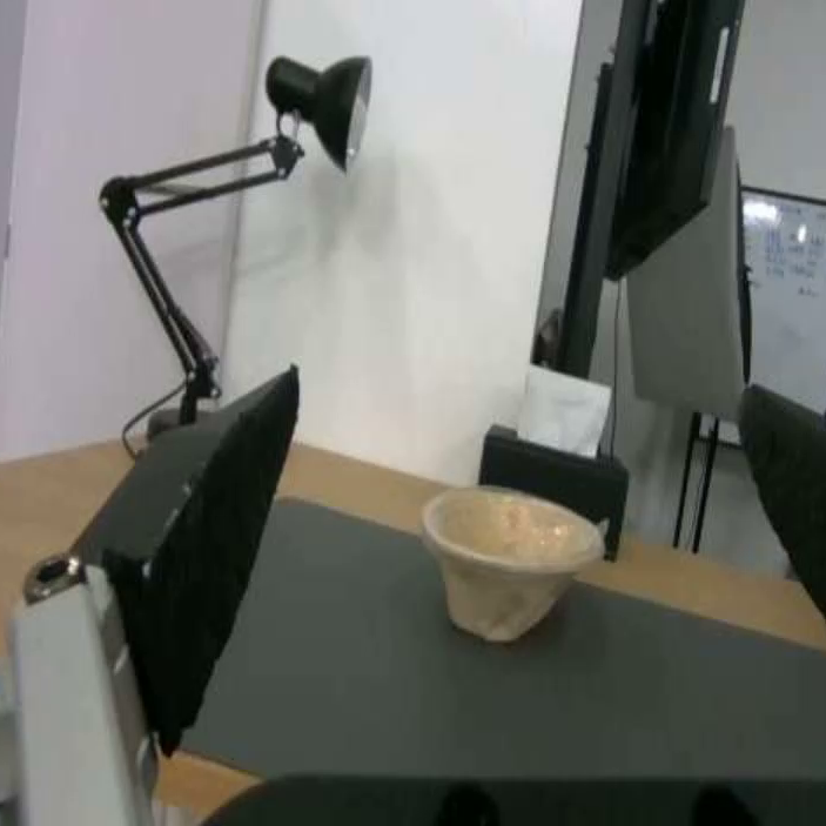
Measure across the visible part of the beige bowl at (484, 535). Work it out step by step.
Physical span ≈ 13.1 cm
Edge pixels: (442, 494), (554, 603)
Span in the image = sqrt((554 - 442)^2 + (603 - 494)^2) = 156 px
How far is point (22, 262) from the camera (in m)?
0.994
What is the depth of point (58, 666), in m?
0.064
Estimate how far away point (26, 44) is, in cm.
97.2
